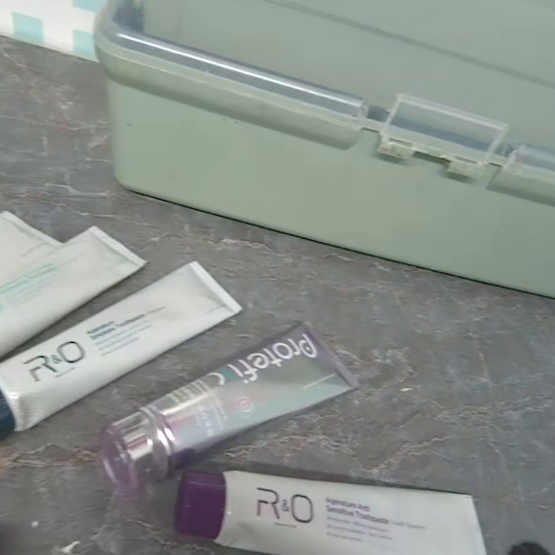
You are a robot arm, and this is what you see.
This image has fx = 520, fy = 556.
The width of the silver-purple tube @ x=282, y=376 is 4cm.
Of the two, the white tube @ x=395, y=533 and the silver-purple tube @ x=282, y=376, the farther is the silver-purple tube.
